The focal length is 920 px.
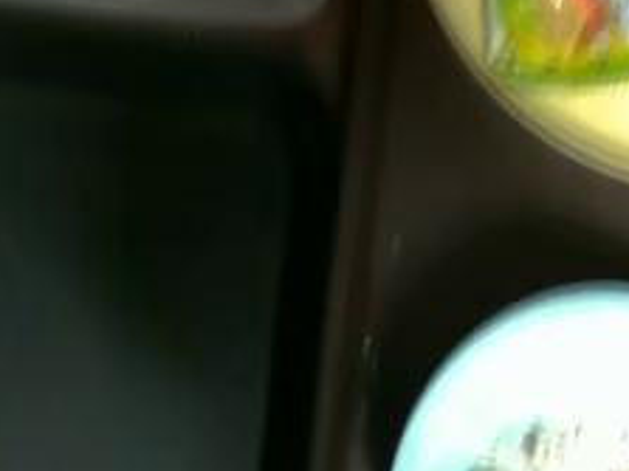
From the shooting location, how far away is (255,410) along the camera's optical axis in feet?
0.88

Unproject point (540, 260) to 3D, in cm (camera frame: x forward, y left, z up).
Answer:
(28.8, -7.2, -0.8)

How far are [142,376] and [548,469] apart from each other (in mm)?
126

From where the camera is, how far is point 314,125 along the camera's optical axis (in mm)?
283

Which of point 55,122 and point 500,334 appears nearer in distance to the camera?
point 500,334

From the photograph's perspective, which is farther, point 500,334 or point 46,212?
point 46,212

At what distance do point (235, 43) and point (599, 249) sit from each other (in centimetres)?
13.2

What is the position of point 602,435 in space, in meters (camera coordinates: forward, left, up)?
(0.280, -0.090, -0.062)

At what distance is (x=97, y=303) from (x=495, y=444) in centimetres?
12.6

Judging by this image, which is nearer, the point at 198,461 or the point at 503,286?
the point at 198,461

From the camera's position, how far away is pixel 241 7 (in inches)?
11.21

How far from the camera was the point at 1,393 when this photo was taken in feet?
0.86

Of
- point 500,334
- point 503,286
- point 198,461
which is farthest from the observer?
point 503,286

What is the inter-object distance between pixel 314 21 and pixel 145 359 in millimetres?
116

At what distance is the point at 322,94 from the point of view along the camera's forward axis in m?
0.28

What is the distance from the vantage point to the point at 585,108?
294 millimetres

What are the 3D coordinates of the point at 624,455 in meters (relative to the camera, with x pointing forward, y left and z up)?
(0.280, -0.097, -0.069)

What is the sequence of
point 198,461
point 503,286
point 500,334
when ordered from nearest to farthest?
1. point 500,334
2. point 198,461
3. point 503,286

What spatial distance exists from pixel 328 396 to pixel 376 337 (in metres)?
0.02

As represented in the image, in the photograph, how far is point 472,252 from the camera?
0.29m

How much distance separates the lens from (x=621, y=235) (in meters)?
0.29

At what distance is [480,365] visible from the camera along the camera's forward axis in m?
0.26

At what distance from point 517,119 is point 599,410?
95mm
